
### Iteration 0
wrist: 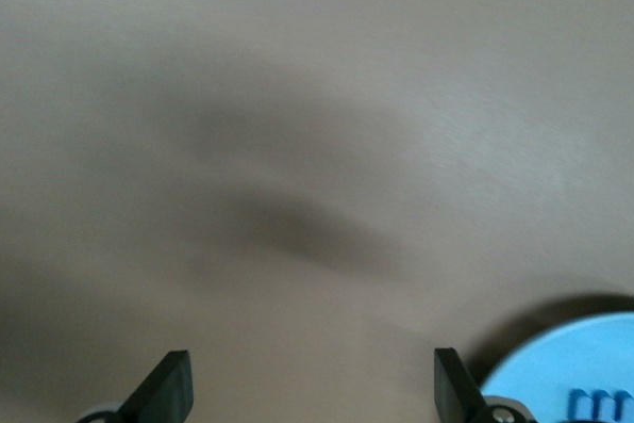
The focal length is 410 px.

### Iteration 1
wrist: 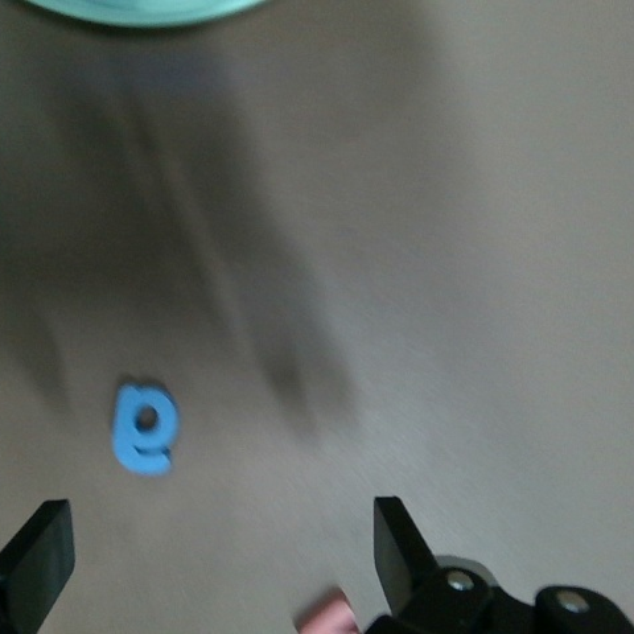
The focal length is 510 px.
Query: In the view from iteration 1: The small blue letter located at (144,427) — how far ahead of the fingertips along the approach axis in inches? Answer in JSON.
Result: {"estimate_in": 1.7}
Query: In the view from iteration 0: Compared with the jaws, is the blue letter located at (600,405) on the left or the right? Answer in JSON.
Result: {"estimate": "right"}
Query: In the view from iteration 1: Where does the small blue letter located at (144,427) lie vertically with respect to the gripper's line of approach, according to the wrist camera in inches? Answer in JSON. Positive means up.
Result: {"up_in": 0.4}
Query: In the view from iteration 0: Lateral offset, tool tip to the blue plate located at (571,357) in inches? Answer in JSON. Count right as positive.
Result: {"right_in": 6.2}
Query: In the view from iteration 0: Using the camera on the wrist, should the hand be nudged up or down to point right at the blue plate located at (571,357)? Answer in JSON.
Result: {"estimate": "down"}
